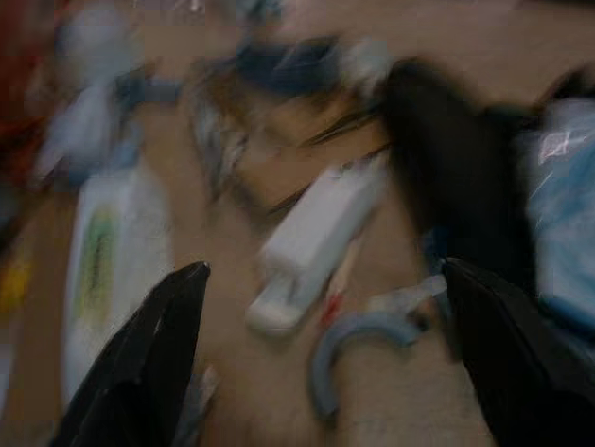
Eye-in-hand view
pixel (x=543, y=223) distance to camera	211 mm
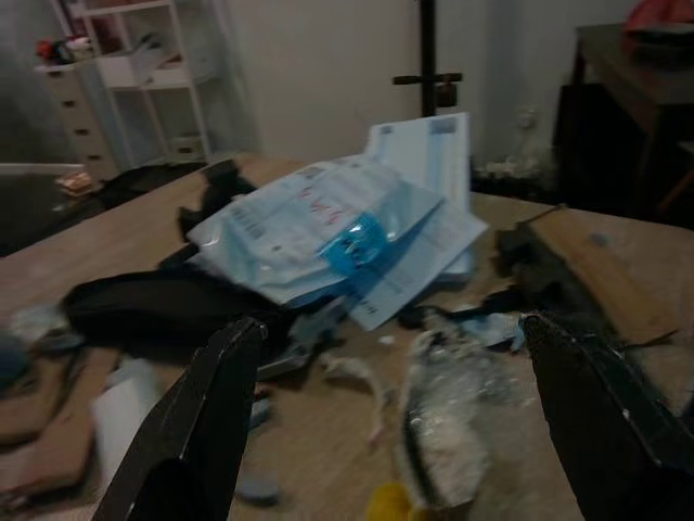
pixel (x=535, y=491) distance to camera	236 mm
